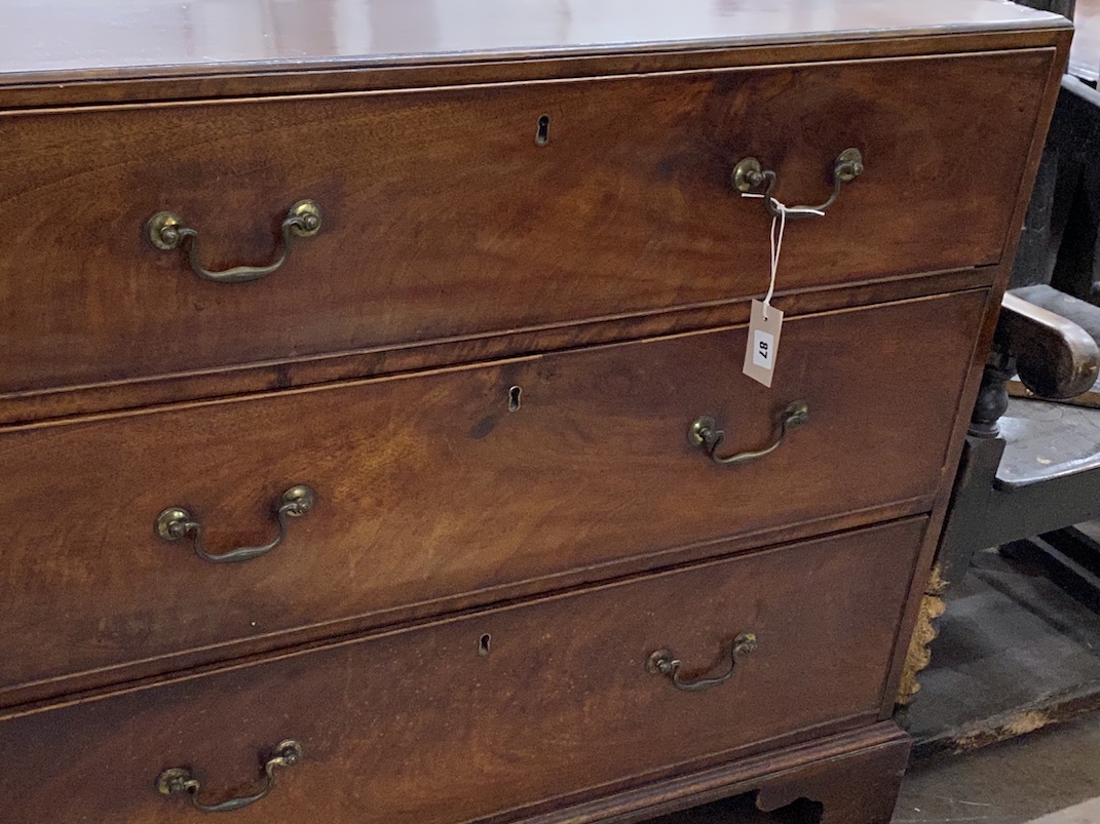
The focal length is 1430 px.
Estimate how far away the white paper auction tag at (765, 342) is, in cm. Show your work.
Endpoints: (767, 303), (757, 381)
True size ~ 6.0 cm
Apparent size = sqrt((767 - 757)**2 + (381 - 303)**2) = 79 px
Distance = focal length * true size / apparent size = 1430 * 6.0 / 79 = 108.6 cm
